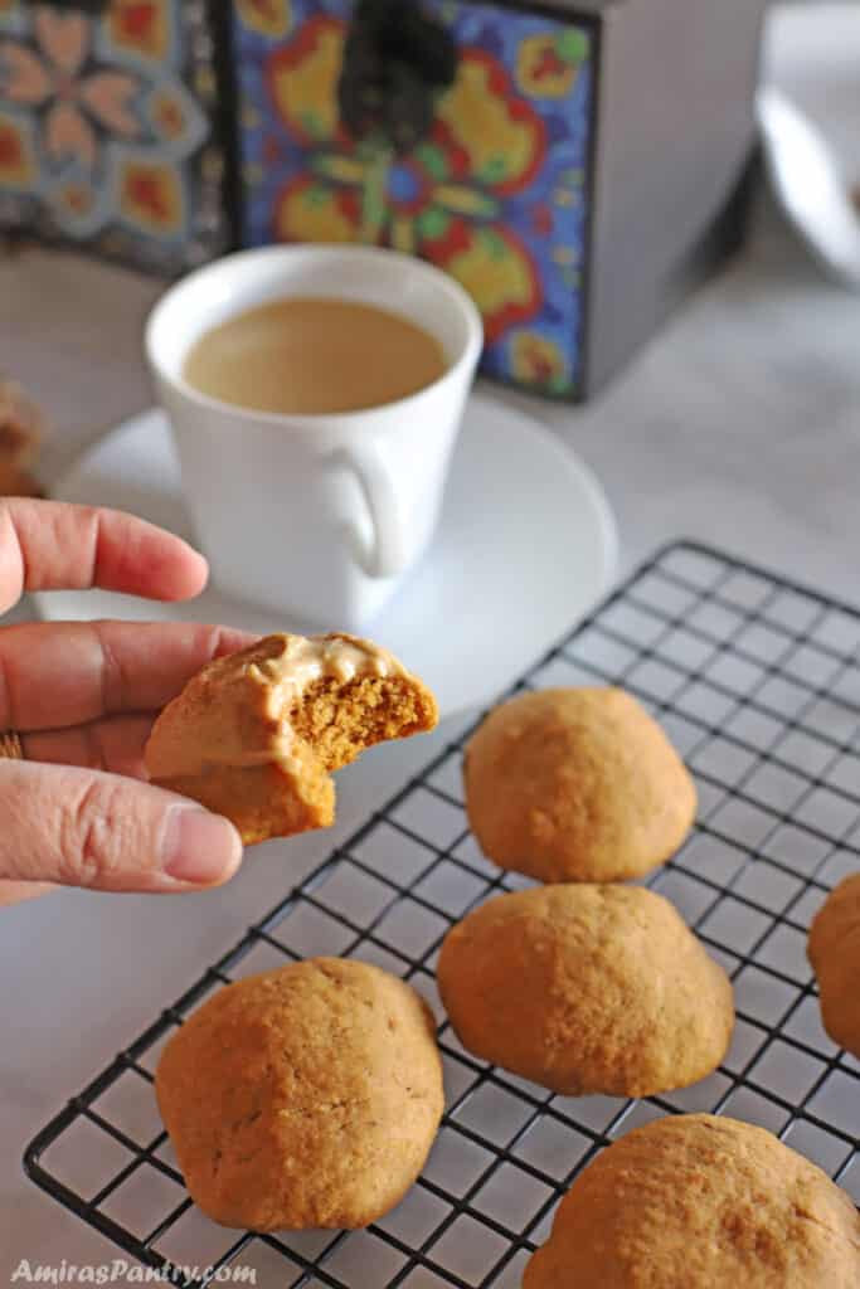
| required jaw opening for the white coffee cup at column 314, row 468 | 9.1cm |
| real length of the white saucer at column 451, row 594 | 14.3cm |
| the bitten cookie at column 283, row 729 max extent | 5.4cm |
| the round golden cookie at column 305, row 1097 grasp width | 5.6cm |
